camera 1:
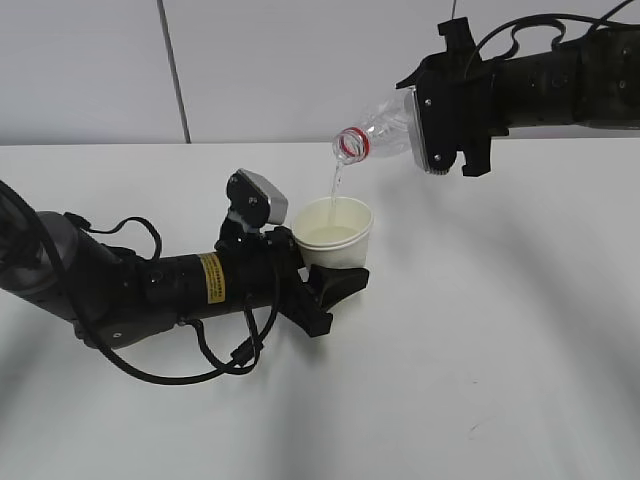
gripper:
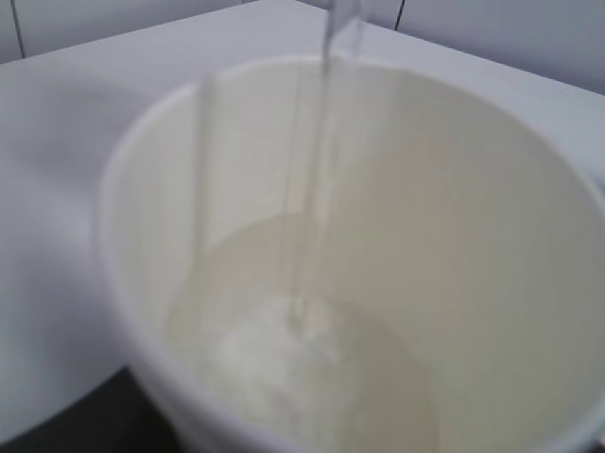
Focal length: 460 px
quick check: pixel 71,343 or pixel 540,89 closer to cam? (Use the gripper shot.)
Pixel 71,343

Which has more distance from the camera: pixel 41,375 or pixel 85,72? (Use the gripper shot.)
Pixel 85,72

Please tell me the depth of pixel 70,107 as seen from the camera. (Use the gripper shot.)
~31.1 centimeters

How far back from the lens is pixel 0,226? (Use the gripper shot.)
~21.5 centimeters

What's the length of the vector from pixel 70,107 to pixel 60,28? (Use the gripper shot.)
~11.5 centimeters

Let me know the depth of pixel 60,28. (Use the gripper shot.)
~38.2 centimeters

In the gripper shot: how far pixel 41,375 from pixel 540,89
~51.3 centimeters

